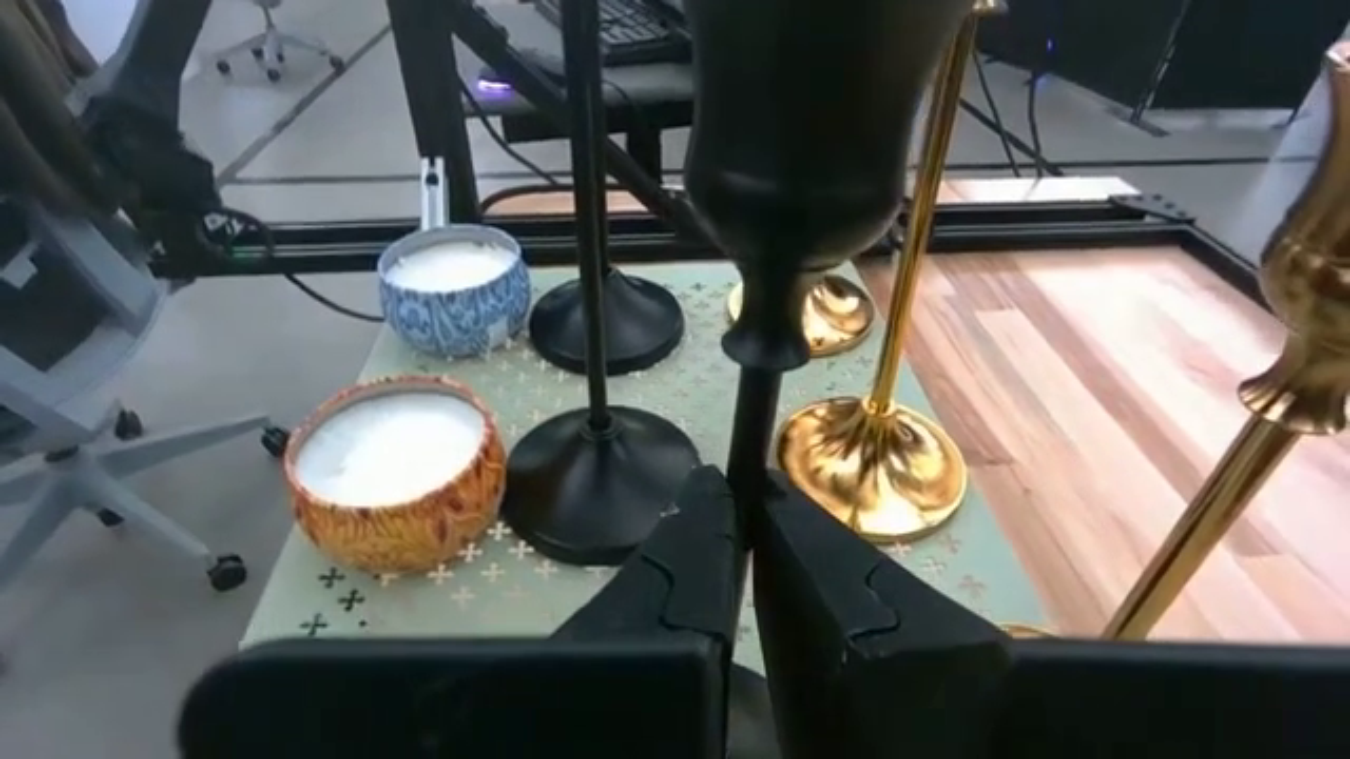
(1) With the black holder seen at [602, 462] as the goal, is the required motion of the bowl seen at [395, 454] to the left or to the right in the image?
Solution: right
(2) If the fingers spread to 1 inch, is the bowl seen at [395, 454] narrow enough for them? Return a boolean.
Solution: false
